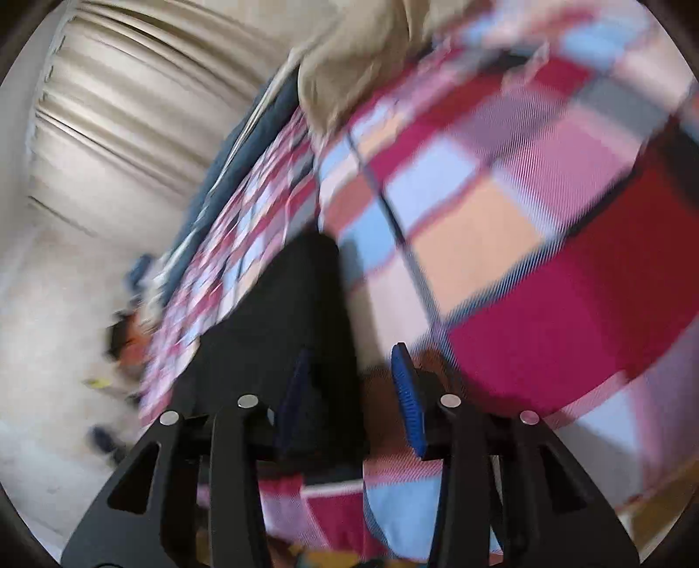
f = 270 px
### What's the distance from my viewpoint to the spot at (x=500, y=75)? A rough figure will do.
151 mm.

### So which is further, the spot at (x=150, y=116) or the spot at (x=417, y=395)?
The spot at (x=150, y=116).

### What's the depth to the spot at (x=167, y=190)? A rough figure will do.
1481 mm.

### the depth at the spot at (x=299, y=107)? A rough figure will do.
749 mm.

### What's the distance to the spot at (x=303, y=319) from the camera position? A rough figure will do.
165 mm.

